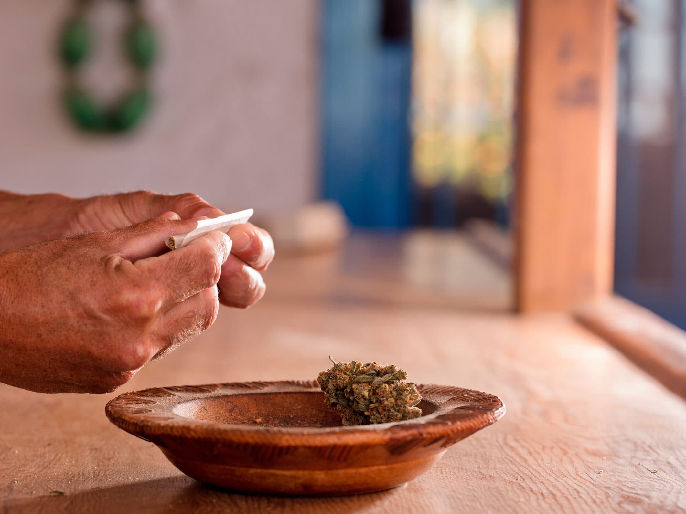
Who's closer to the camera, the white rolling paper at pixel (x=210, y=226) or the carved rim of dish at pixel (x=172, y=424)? The carved rim of dish
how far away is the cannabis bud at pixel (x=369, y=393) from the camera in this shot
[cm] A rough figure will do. About 57 centimetres
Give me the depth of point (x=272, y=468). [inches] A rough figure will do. About 21 inches
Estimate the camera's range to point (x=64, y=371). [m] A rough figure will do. About 0.57 metres
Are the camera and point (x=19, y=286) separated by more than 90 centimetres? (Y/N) N
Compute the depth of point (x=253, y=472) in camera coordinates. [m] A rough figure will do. About 0.53 metres
